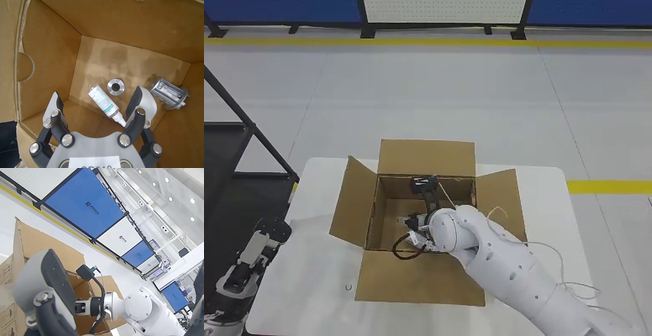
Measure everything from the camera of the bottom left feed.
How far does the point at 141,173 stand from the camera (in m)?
7.254

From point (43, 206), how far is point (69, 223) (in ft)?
2.006

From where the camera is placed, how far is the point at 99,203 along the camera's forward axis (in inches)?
120.26

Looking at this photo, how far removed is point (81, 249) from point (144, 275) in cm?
412.2

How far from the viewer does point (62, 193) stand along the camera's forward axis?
8.713 feet

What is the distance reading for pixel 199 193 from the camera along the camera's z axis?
16.496 ft

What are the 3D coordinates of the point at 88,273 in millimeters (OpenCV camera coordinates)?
(-38, 61, 420)

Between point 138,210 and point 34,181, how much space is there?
546.5cm

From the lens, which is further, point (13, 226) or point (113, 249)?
point (113, 249)

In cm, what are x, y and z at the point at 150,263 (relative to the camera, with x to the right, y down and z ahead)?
(204.0, 48.0, 590.6)

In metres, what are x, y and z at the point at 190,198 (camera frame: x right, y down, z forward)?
(3.649, -2.276, 5.509)

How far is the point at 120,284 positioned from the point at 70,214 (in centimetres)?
194.6

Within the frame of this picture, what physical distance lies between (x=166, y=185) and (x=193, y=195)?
1.487 m

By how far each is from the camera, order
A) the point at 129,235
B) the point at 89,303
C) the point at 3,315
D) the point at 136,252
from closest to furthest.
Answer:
the point at 3,315 → the point at 89,303 → the point at 129,235 → the point at 136,252

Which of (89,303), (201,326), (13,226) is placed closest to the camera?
(201,326)

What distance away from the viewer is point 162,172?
20.192ft

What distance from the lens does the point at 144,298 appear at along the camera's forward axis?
14.73 inches

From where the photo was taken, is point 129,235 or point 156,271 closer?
point 129,235

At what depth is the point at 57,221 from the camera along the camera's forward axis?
117.85 inches

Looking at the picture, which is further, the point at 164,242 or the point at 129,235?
the point at 164,242

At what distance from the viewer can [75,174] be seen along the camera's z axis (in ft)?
8.088

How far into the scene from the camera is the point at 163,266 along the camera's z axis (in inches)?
244.55
